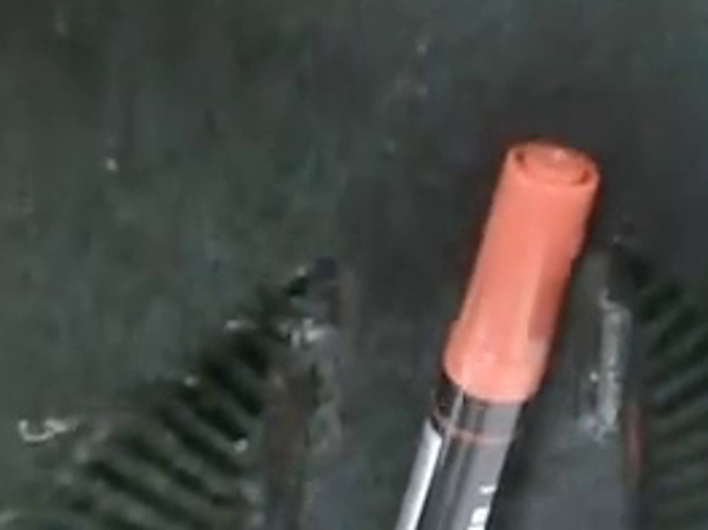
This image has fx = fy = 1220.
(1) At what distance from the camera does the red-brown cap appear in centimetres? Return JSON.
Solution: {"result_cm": 12.3}
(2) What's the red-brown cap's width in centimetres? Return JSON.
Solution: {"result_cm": 1.0}
